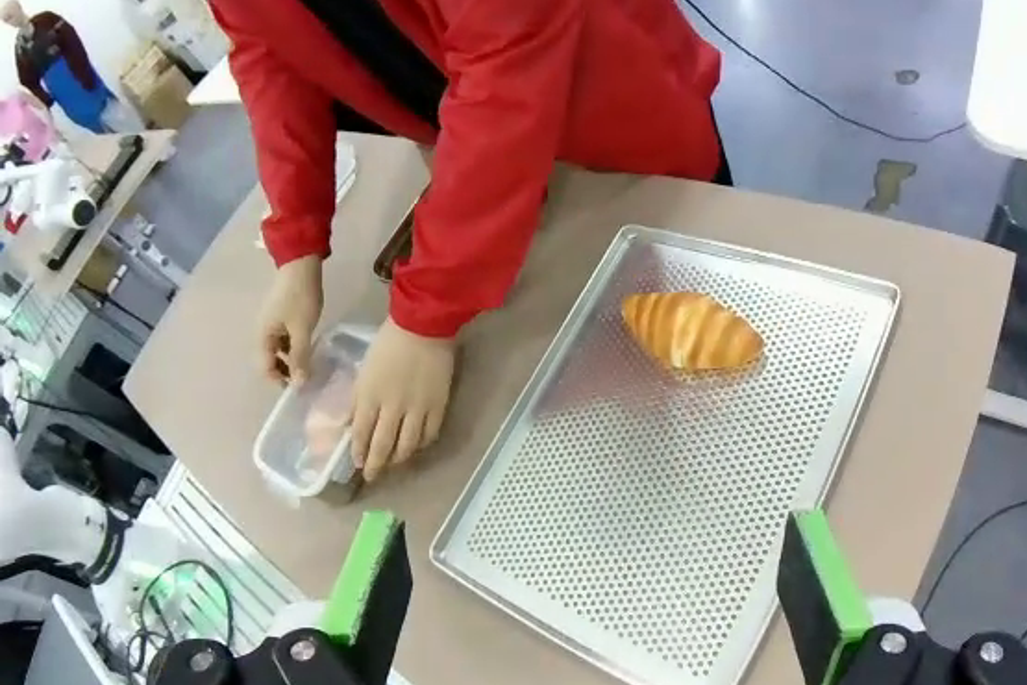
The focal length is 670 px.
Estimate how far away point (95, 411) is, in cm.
192.0
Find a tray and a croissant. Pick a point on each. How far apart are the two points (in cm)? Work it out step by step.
Tray: pixel (618, 517), depth: about 56.6 cm
Croissant: pixel (685, 330), depth: about 58.9 cm
Offset across the image: about 17.2 cm
Depth offset = 58.9 - 56.6 = 2.3 cm
Straight-line distance = sqrt(offset across the image^2 + depth offset^2) = sqrt(17.2^2 + 2.3^2) = 17.4 cm
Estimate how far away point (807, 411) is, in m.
0.55
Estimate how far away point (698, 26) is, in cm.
233.8
